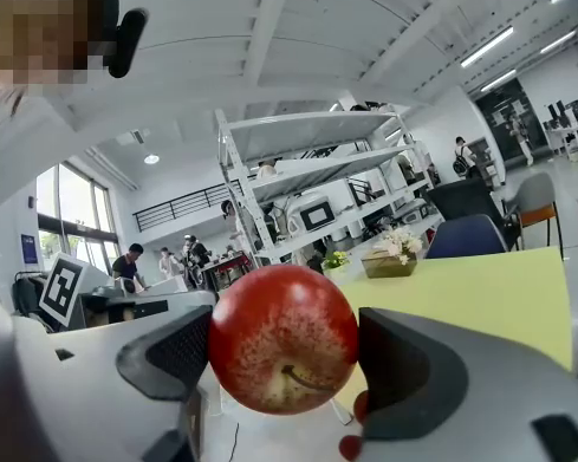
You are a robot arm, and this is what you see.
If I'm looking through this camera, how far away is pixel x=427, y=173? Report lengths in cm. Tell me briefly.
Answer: The camera is 170 cm from pixel x=427, y=173.
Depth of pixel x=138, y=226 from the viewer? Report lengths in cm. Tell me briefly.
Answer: I'd say 564 cm.
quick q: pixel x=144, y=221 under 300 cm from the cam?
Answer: No
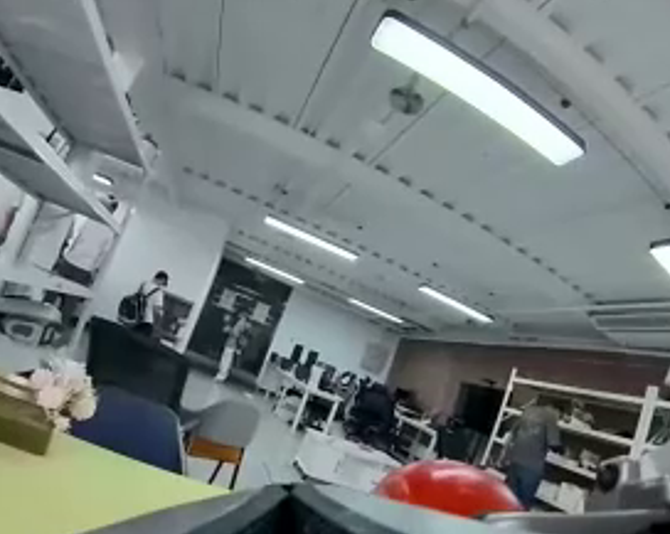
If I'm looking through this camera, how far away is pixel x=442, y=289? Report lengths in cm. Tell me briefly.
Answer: The camera is 491 cm from pixel x=442, y=289.
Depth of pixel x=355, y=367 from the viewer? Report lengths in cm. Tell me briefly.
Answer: I'd say 511 cm.
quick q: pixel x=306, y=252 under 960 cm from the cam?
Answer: Yes
